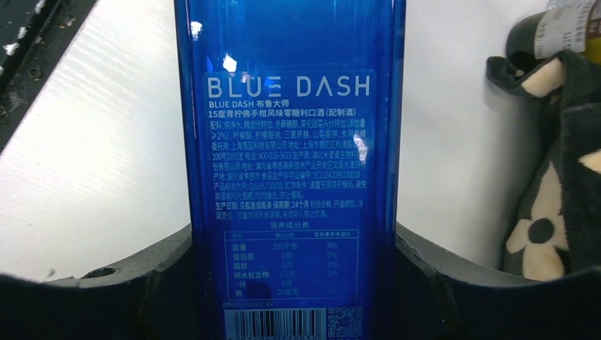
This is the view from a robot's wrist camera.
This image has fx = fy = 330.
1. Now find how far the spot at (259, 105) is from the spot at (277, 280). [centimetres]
5.0
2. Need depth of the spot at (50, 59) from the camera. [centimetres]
22.4
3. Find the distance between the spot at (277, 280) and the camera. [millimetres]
95
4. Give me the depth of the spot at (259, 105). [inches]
3.4
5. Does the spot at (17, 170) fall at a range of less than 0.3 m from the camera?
yep
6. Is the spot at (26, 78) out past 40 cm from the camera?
nope
